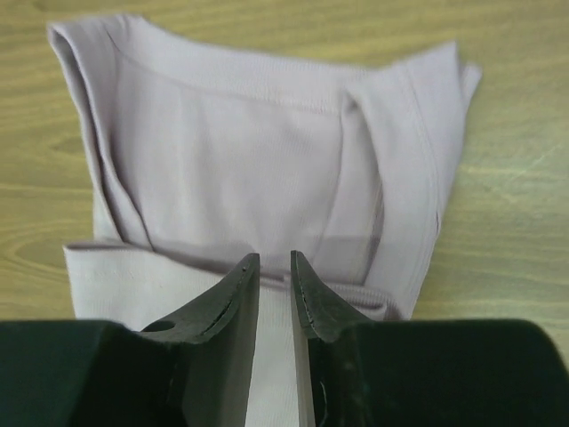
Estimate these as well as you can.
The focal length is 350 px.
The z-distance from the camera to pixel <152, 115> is 21.1 cm.
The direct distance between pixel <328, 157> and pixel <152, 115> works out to 11.1 cm.
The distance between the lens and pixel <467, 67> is 15.7 cm.
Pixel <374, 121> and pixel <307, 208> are 5.8 cm apart.
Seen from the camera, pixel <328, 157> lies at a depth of 18.1 cm.
